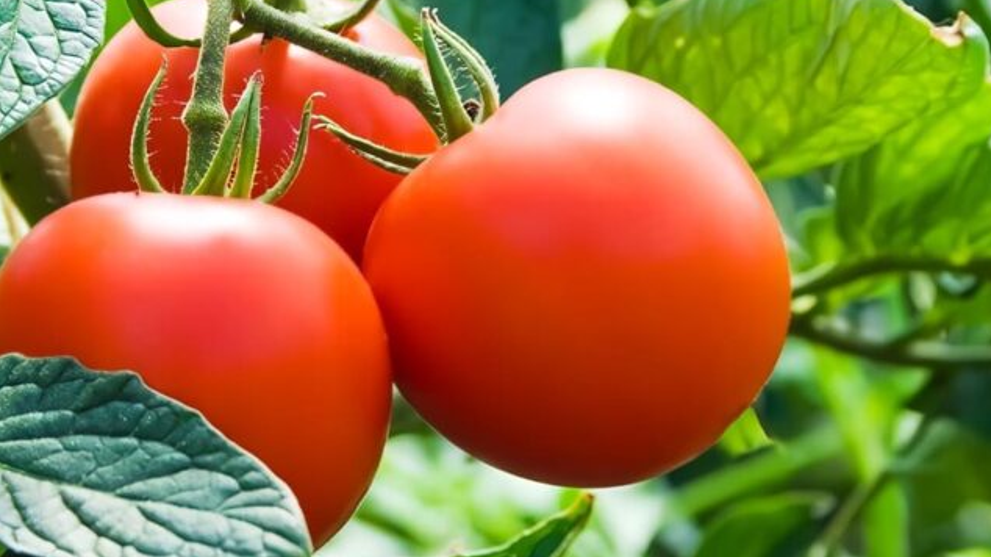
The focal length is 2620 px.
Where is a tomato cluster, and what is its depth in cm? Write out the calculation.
Position in the image: (457, 279)
Endpoints: (19, 247), (788, 298)
Span in the image = √((788 - 19)² + (298 - 247)²) = 771 px
True span ≈ 13.5 cm
Depth = focal length · true span / span in the image = 2620 · 13.5 / 771 = 45.9 cm
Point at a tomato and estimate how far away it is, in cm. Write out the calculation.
Position in the image: (583, 282)
Endpoints: (393, 357), (771, 210)
Span in the image = √((771 - 393)² + (357 - 210)²) = 406 px
True span ≈ 7.1 cm
Depth = focal length · true span / span in the image = 2620 · 7.1 / 406 = 45.8 cm
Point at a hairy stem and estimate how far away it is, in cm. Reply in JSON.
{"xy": [264, 13], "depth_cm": 47.5}
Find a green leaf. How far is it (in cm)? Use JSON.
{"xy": [96, 471], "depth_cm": 40.8}
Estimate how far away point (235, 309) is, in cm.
44.1
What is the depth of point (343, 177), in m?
0.50
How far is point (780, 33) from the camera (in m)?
0.54
